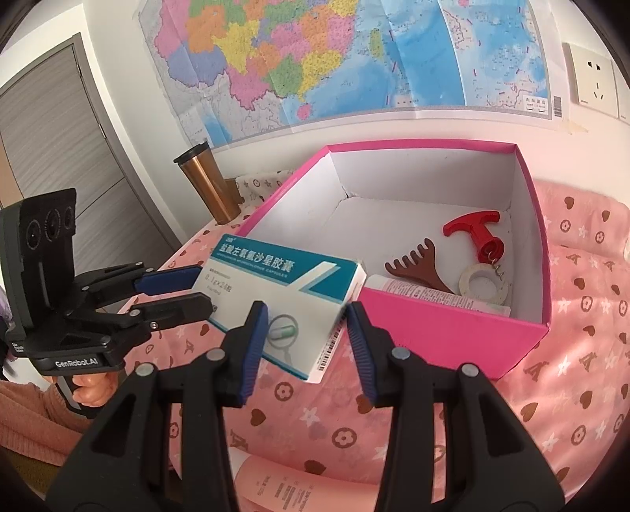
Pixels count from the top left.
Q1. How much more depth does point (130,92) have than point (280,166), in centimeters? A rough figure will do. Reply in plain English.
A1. That's about 18 cm.

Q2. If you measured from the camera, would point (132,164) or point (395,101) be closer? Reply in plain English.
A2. Looks like point (395,101).

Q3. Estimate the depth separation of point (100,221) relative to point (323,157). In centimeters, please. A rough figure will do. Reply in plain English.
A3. Something like 65 cm.

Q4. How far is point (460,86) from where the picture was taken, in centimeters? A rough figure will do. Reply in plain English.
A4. About 21 cm.

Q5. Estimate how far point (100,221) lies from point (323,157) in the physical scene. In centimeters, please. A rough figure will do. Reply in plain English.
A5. Roughly 137 cm.

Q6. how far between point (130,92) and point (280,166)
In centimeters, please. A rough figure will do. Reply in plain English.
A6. Approximately 92 cm.

